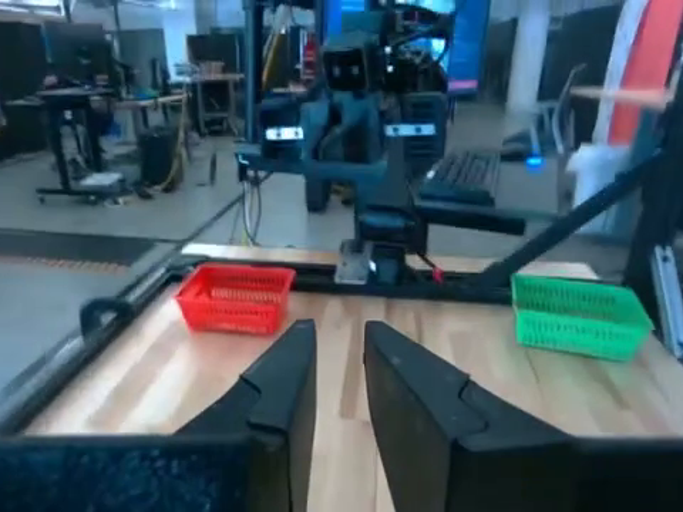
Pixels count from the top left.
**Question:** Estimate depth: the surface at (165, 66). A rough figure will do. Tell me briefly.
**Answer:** About 4.9 m.

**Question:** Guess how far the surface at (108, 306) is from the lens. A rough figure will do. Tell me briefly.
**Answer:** 0.6 m.

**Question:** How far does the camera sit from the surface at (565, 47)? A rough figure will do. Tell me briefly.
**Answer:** About 3.7 m from the camera.

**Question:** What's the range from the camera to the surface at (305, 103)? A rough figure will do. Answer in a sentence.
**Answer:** The camera is 0.4 m from the surface at (305, 103).

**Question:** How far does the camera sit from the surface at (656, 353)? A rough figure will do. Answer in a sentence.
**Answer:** The surface at (656, 353) sits about 0.6 m away.

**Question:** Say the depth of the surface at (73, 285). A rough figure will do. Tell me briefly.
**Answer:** Close to 2.5 m.

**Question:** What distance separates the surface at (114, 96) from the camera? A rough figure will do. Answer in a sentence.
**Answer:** It's 3.8 m away.

